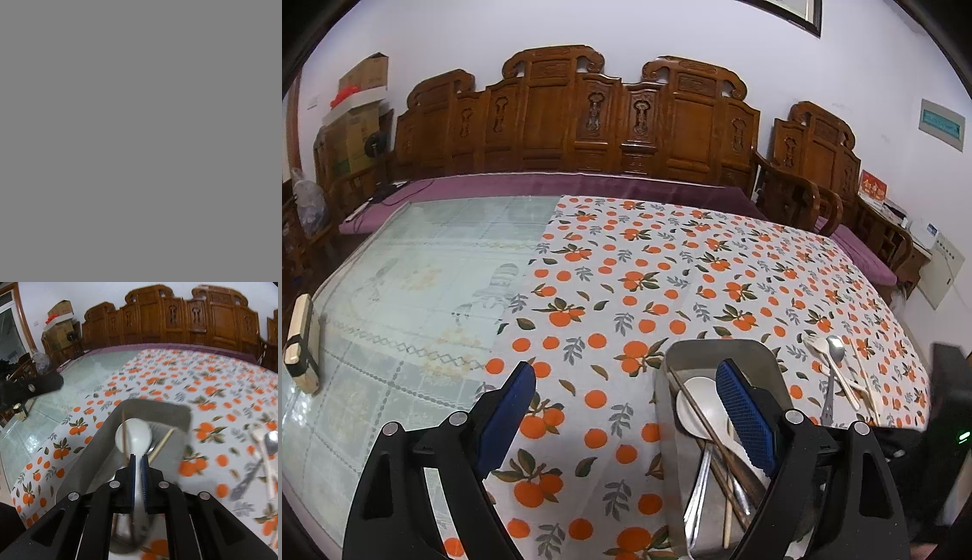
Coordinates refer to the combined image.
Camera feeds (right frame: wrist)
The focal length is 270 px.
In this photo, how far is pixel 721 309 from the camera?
1.202 feet

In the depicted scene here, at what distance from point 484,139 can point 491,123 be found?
3.64 inches

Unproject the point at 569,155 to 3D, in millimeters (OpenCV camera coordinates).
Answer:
(-273, -657, 1117)

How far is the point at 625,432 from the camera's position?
22.6 cm

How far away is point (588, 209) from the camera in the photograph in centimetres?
56.7

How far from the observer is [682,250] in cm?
47.4

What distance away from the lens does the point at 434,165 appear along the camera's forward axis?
42.40 inches

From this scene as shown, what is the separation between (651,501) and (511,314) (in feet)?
0.879

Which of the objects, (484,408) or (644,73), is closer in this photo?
(484,408)

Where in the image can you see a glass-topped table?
[424,267]

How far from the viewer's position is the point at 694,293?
1.270 ft

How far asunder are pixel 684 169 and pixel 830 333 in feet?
3.424

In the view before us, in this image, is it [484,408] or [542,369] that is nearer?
[484,408]

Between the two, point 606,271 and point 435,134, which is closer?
point 606,271

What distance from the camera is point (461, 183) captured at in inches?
39.33

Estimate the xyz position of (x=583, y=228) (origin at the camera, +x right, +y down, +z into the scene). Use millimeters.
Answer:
(-86, -128, 500)

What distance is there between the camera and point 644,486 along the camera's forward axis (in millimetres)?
186

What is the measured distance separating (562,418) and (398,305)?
1.053 ft
